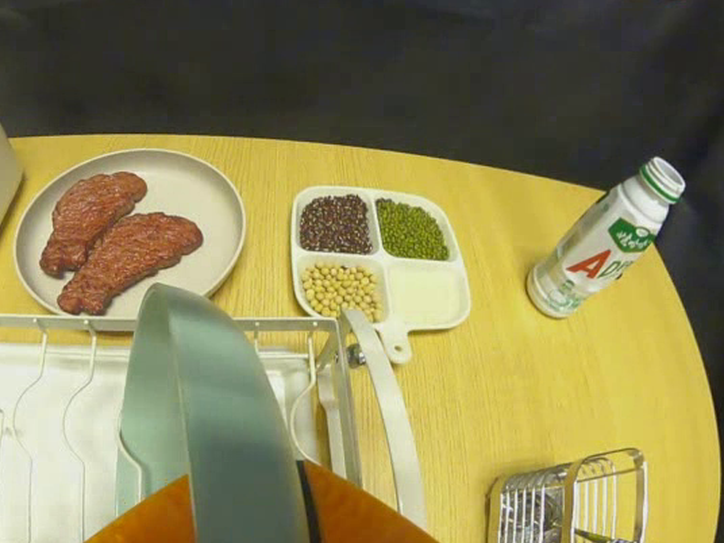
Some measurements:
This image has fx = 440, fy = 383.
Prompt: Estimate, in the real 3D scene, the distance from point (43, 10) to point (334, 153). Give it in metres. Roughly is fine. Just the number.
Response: 0.41

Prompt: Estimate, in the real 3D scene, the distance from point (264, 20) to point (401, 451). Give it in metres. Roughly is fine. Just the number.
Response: 0.50

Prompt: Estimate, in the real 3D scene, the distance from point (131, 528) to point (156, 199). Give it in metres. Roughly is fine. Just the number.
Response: 0.36

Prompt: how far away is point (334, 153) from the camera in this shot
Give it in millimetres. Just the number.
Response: 494

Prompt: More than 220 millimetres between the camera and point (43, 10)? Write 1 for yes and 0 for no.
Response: 1

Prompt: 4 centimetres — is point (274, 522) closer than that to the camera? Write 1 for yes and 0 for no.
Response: 0

